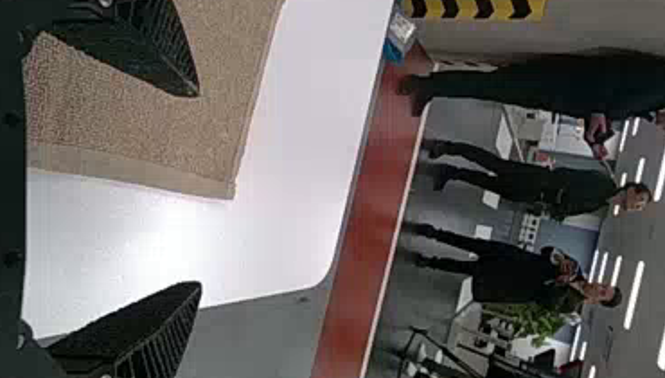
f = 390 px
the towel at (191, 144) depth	298 millimetres.
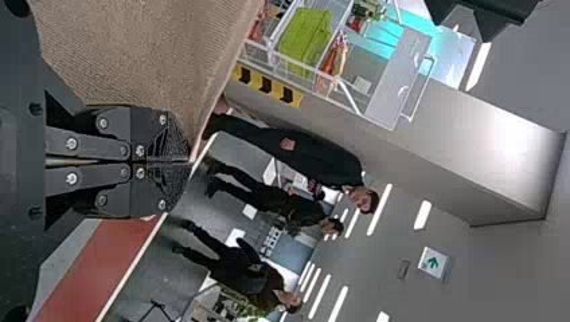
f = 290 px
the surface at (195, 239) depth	4146 millimetres.
